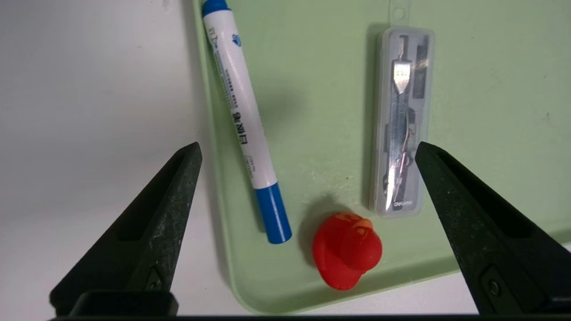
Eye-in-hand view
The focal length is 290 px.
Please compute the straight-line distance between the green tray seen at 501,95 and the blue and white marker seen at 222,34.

about 21.7 centimeters

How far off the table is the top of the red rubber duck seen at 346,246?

about 4.4 centimeters

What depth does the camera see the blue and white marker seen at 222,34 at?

about 15.7 centimeters

